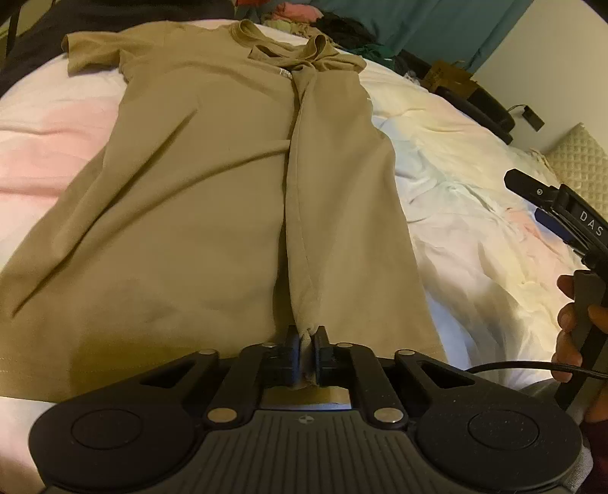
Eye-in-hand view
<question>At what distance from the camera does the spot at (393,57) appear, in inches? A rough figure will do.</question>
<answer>It's roughly 43 in from the lens.</answer>
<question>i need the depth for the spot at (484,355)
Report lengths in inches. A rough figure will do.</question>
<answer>Roughly 11 in from the viewpoint.</answer>
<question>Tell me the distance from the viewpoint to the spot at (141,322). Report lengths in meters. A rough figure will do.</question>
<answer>Approximately 0.13 m.</answer>
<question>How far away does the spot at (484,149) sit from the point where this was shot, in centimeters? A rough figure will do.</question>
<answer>It's 60 cm away.</answer>
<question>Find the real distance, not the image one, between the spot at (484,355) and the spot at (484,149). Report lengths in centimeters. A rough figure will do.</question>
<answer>58 cm or so.</answer>
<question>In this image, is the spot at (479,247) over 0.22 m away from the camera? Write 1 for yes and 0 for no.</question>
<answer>1</answer>
